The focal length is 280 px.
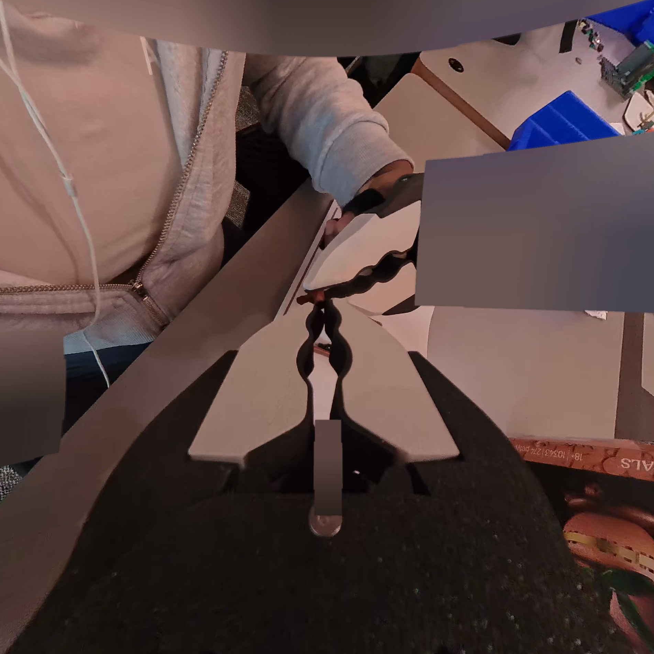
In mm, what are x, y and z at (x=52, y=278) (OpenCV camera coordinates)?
(-190, -34, 191)

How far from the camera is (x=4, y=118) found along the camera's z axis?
0.13m

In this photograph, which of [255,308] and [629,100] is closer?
[255,308]

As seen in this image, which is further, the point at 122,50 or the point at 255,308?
the point at 255,308

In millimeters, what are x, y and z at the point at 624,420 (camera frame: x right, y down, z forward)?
(446, 140, 415)

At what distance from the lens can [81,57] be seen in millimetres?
144

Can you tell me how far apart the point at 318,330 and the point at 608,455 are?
0.30 metres

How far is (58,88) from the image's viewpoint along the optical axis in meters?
0.14

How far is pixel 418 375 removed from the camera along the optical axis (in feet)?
0.28

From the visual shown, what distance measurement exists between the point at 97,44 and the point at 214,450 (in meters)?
0.22

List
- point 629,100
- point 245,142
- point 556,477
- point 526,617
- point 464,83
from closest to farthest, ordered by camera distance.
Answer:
1. point 526,617
2. point 556,477
3. point 245,142
4. point 464,83
5. point 629,100

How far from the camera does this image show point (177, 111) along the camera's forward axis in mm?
187

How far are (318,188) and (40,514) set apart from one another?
1.162 feet

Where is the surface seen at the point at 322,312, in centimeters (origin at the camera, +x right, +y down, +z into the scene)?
(-0.2, -0.7, 12.9)

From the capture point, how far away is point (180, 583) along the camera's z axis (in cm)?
4.2

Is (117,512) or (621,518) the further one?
(621,518)

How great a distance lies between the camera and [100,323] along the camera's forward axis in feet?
0.83

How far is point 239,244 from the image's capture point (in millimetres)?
429

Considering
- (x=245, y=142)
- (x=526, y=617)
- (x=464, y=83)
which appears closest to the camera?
(x=526, y=617)

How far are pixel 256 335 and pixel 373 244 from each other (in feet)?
0.30

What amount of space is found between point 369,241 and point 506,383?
0.32m

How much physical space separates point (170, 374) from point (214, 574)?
9.34 inches

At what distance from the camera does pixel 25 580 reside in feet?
0.61
